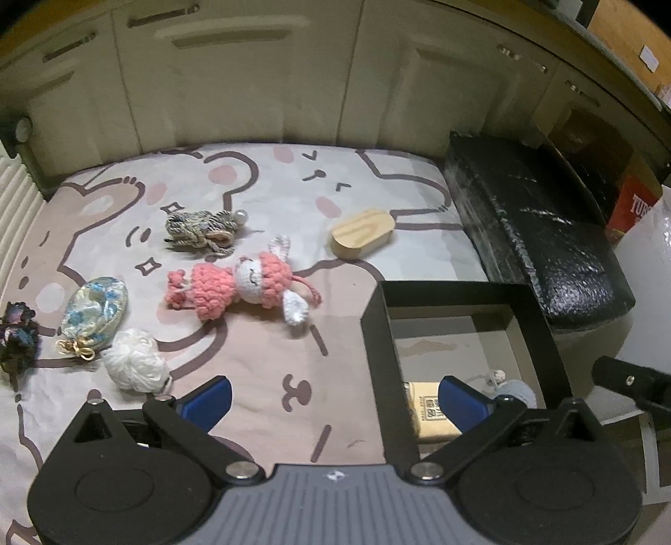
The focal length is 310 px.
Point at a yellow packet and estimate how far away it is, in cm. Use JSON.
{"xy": [428, 413], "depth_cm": 25.6}
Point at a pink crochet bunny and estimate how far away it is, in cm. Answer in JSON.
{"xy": [235, 285], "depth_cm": 29.4}
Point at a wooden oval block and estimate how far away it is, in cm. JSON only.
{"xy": [363, 235], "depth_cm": 36.5}
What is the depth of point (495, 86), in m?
0.372
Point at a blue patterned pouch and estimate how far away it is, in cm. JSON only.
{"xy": [94, 310], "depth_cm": 27.0}
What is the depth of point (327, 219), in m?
0.398
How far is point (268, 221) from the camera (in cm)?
38.4
